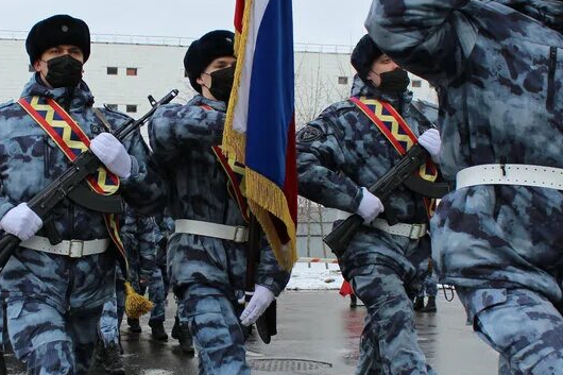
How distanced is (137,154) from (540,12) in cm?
189

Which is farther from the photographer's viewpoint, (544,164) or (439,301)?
(439,301)

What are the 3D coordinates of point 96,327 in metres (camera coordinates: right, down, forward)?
(-0.82, 0.62, 4.55)

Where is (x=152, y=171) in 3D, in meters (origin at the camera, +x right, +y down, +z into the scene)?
(-0.56, -0.07, 4.51)

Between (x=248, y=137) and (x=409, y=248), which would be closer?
(x=248, y=137)

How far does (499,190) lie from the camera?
315 centimetres

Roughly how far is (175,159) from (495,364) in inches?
229

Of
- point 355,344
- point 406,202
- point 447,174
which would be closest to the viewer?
point 447,174

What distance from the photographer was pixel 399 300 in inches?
191

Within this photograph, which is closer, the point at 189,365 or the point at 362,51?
the point at 362,51

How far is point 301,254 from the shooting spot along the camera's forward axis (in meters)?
45.2

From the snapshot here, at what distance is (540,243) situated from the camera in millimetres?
3115

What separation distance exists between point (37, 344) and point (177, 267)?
69cm

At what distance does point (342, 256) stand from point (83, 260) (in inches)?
51.2

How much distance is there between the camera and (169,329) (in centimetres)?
1378

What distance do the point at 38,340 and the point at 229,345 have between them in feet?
2.54

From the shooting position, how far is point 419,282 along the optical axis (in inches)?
200

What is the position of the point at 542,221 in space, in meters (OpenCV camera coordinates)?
(0.75, 0.10, 3.11)

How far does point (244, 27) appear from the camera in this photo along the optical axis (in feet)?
14.0

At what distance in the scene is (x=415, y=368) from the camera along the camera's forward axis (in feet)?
15.0

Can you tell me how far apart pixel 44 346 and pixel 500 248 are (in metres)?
1.92

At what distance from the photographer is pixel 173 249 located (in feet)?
14.9

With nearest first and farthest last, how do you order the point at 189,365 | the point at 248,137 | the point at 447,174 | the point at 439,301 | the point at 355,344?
1. the point at 447,174
2. the point at 248,137
3. the point at 189,365
4. the point at 355,344
5. the point at 439,301
